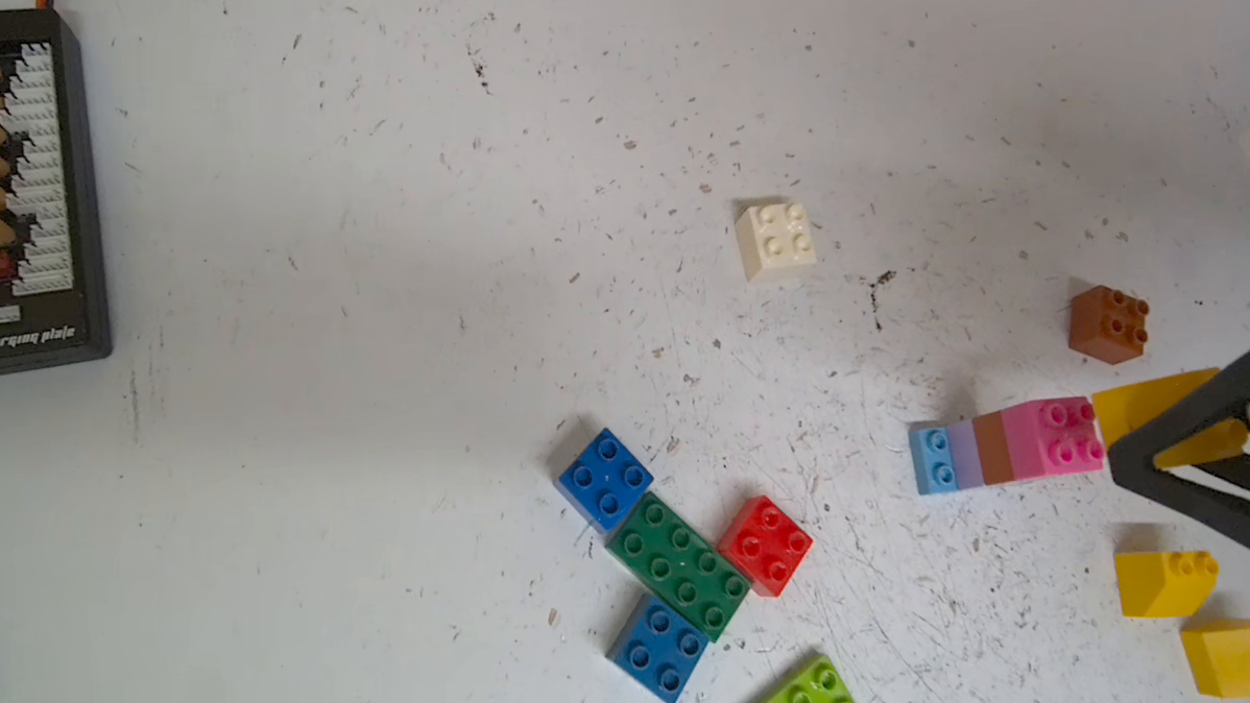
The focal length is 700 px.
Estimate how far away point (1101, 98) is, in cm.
44.8
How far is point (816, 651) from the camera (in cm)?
33.1
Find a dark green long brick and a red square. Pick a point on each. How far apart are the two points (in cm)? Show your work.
Dark green long brick: pixel (670, 556), depth ≈ 31.4 cm
Red square: pixel (767, 543), depth ≈ 31.9 cm
Gap in the image plane ≈ 4.5 cm
Depth gap = 31.9 − 31.4 = 0.5 cm
Straight-line distance = √(gap in the image plane² + depth gap²) = √(4.5² + 0.5²) = 4.5 cm
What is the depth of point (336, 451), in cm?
30.4
